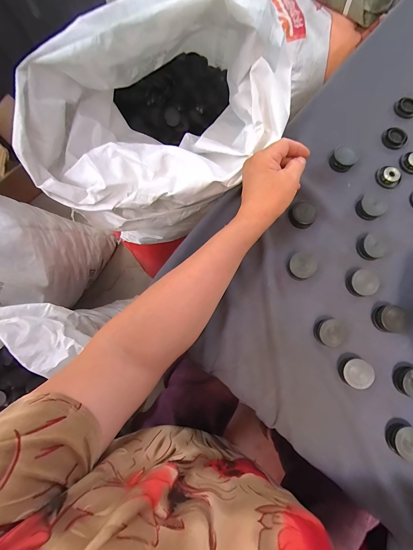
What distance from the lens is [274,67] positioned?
37.0 centimetres

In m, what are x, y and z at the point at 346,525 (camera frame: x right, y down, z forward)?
(0.180, 0.322, 0.333)

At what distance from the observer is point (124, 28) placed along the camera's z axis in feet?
0.987

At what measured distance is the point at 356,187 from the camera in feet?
1.202

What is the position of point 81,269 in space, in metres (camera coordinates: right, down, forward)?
(-0.344, -0.016, 0.717)

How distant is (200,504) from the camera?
22.4 centimetres

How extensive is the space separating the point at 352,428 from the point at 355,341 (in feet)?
0.321

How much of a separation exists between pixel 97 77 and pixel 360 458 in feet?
1.906

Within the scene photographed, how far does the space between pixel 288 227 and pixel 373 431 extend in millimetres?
261

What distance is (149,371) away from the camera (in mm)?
276

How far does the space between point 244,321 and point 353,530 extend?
0.986 feet

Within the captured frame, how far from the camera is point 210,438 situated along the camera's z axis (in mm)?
364

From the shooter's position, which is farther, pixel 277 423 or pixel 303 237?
pixel 303 237

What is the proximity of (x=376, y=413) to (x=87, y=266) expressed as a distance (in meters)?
0.714

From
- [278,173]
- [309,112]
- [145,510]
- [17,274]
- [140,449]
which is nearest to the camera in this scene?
[145,510]

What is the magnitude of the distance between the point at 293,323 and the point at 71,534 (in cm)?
26.8

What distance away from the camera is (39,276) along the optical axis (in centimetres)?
59.1

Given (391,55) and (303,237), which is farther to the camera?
(391,55)

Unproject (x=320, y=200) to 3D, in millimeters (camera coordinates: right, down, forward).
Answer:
(159, -103, 362)

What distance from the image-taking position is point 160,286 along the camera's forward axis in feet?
0.978

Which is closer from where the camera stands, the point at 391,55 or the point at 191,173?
the point at 191,173

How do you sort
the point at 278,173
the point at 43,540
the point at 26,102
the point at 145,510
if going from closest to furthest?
the point at 43,540 → the point at 145,510 → the point at 278,173 → the point at 26,102

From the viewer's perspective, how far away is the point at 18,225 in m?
0.589
